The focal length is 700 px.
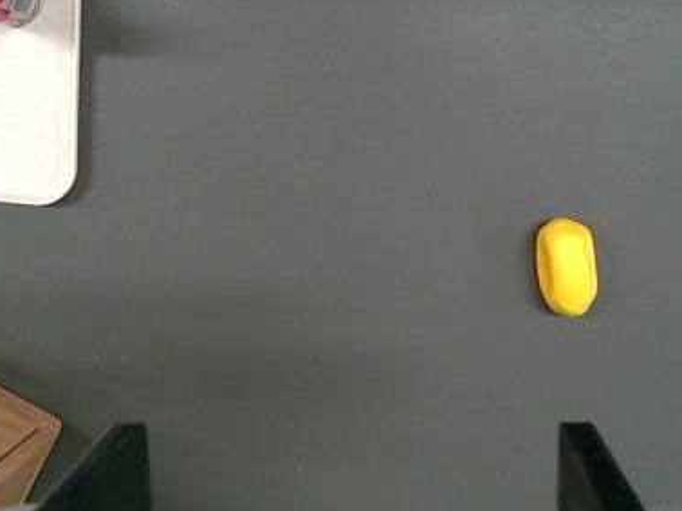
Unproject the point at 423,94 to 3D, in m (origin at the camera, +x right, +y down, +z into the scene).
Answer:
(0.070, -0.136, 0.577)

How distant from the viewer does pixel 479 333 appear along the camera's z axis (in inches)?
24.31

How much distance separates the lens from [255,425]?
656 mm

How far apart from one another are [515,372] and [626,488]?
52.8 centimetres

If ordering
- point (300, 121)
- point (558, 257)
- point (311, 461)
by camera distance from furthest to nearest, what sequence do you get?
point (311, 461) > point (300, 121) > point (558, 257)

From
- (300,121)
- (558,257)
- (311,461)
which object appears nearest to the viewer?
(558,257)

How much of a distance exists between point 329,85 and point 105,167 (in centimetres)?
20.9

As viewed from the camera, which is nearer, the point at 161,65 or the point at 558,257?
the point at 558,257

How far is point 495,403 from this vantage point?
63.0 cm

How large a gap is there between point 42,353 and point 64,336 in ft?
0.087

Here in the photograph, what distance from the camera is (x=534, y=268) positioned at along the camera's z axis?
0.600 m

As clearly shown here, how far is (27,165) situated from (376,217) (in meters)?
0.308

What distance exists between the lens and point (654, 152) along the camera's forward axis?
569 mm

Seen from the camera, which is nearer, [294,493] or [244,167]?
[244,167]

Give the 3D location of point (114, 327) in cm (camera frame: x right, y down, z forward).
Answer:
(-20.3, 6.4, 64.8)

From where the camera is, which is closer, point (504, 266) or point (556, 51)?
point (556, 51)

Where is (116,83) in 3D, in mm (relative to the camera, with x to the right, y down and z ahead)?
(-192, -148, 599)

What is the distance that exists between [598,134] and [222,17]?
33.2 cm

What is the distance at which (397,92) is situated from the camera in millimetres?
578

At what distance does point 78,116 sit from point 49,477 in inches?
13.37

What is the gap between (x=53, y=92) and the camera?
0.605 metres

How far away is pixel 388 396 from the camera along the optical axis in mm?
638

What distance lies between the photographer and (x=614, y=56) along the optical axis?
21.84 inches
